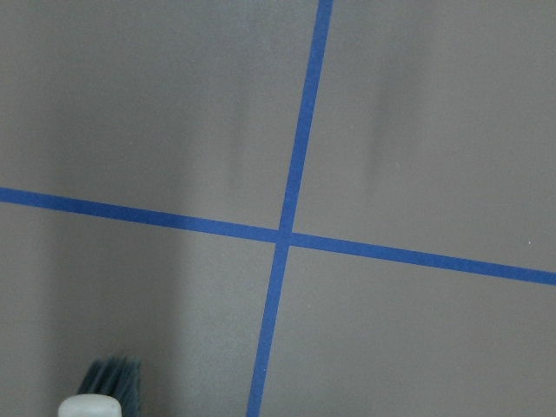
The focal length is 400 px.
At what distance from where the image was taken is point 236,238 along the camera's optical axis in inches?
11.60

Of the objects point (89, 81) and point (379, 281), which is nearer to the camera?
point (89, 81)

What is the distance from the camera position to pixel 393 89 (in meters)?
0.289

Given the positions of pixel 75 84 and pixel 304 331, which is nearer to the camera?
pixel 75 84

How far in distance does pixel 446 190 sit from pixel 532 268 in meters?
0.095

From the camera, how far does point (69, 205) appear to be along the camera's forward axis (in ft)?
0.932

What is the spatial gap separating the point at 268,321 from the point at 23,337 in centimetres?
18.0

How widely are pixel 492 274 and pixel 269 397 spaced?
7.73 inches

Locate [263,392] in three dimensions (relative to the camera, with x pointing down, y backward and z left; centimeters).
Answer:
(14.3, -31.0, 1.2)

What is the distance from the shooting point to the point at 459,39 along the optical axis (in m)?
0.288

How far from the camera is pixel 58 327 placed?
0.294 meters

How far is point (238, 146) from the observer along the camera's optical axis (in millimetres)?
287

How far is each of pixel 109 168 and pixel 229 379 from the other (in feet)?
0.591

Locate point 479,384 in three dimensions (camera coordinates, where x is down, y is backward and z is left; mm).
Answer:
(142, -321, -161)

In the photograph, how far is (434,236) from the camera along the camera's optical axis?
0.304m

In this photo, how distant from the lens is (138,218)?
0.288 metres

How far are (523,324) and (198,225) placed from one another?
26.5 cm

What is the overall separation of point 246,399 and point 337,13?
29.2 centimetres

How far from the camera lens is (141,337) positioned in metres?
0.299

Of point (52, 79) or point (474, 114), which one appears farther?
point (474, 114)

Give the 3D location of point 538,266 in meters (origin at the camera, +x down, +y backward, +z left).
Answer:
(0.046, -0.312, -0.202)
